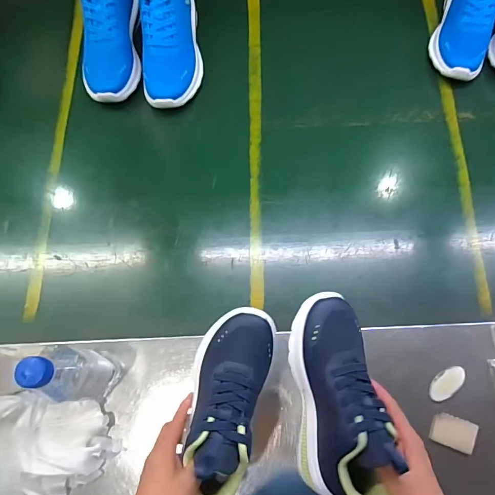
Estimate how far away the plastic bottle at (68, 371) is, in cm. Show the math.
Endpoints: (14, 366), (119, 380)
True span ≈ 12.8 cm
Span in pixels = √((119 − 14)² + (380 − 366)²) = 106 px
Focal length ≈ 380 px
Distance = focal length × true span / span in pixels = 380 × 12.8 / 106 = 45.9 cm
